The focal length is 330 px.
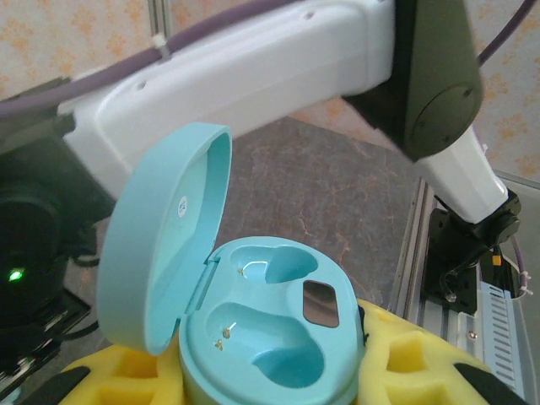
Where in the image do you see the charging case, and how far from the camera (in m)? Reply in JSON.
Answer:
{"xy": [278, 337], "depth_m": 0.073}

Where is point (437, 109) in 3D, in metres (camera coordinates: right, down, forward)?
(0.108, -0.059, 0.207)

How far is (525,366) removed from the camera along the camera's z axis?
391mm

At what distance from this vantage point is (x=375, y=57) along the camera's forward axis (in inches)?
7.24

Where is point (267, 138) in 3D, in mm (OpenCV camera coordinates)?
(4, -137, 708)

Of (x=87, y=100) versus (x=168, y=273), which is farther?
(x=87, y=100)

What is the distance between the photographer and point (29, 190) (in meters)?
0.155

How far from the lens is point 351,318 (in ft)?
0.247

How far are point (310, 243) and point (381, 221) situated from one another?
14.1 centimetres

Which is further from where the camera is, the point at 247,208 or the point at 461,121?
the point at 247,208

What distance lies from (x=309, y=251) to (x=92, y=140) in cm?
12.0

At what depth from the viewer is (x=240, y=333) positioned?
7.3cm

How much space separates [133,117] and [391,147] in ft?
2.324

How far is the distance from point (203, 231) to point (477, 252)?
0.468 meters

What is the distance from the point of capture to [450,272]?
1.530 ft

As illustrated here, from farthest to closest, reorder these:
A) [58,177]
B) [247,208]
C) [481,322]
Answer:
[247,208] → [481,322] → [58,177]

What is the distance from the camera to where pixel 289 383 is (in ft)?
0.224

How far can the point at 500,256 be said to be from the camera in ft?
1.668
